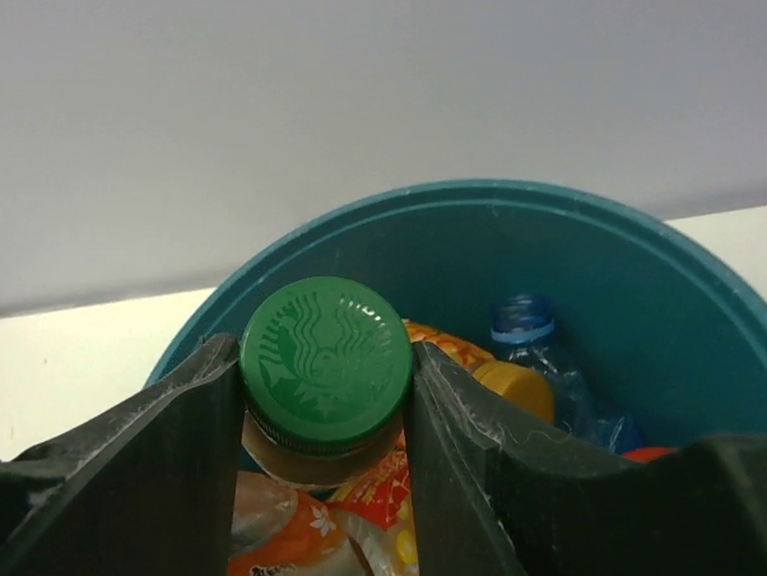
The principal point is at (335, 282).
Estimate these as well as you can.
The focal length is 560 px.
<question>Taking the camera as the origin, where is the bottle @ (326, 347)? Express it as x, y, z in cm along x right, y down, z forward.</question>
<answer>(-0.2, 1.4, 12.0)</answer>
